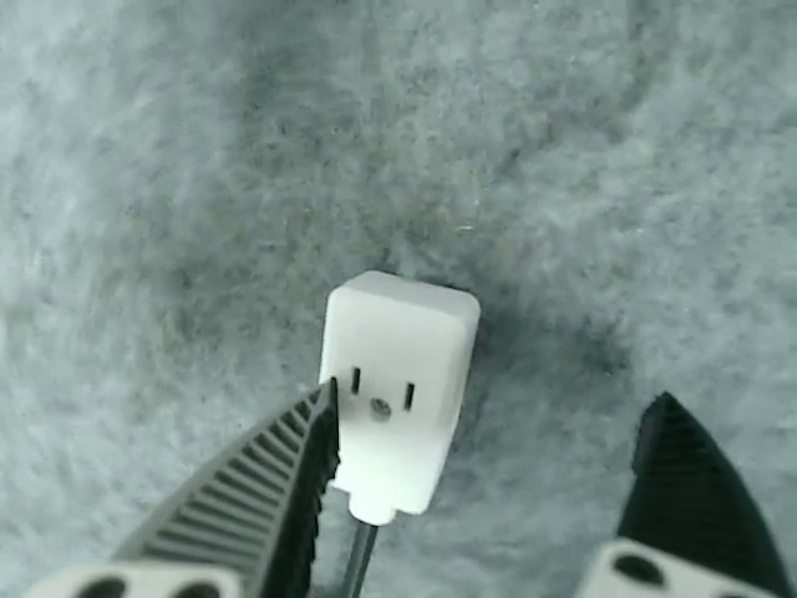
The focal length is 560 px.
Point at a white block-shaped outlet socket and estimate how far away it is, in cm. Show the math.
Location: (399, 393)
Edges: (363, 521), (408, 280)
Span in pixels = √((408 − 363)² + (521 − 280)²) = 245 px
Real span ≈ 6.0 cm
Distance = focal length × real span ÷ span in pixels = 560 × 6.0 ÷ 245 = 13.7 cm
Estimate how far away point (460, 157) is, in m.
0.130
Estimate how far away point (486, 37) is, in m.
0.123
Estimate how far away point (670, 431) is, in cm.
10.4
